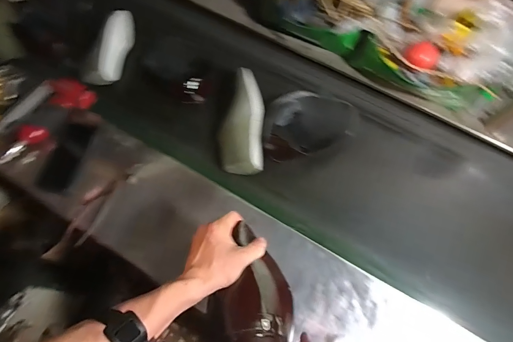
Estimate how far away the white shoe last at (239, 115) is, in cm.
74.3
